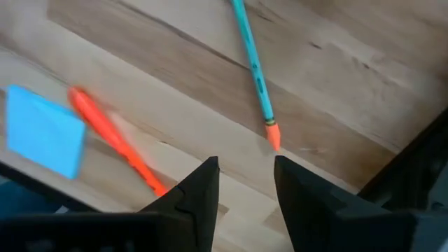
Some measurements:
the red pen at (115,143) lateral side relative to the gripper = left
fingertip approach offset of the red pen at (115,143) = 10.1 centimeters
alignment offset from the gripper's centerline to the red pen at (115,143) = left by 11.8 centimeters; down by 3.5 centimeters
